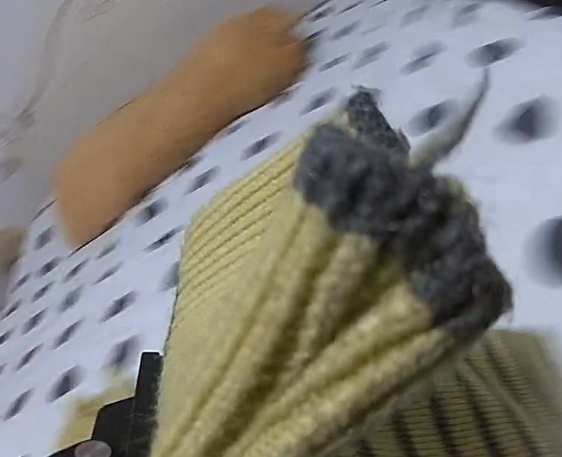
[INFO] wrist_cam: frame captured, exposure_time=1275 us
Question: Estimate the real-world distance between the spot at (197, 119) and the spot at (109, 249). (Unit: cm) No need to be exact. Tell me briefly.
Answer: Close to 38 cm.

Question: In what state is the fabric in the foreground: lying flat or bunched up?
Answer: The fabric is bunched up into folds.

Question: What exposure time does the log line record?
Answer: 1275 us

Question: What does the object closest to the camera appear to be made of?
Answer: It appears to be made of ribbed knitted fabric.

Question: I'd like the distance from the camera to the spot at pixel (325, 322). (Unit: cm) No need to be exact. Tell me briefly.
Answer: Looks like 6 cm.

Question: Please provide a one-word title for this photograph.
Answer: Knitwear

